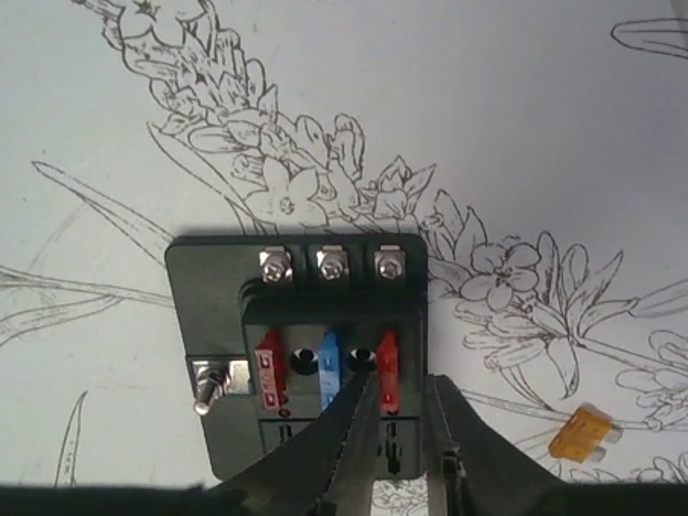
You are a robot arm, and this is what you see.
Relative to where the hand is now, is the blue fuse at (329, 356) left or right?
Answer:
Left.
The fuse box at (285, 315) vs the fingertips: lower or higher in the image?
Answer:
Higher.
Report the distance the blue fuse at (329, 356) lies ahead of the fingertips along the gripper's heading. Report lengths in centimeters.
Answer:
Approx. 0.8 centimeters.
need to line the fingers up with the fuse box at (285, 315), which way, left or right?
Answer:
Left.
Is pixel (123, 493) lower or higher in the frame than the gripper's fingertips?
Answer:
Lower.
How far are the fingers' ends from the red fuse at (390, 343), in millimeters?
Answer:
Approx. 12 millimeters.
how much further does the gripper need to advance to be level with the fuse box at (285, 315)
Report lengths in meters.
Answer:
Approx. 0.016 meters.
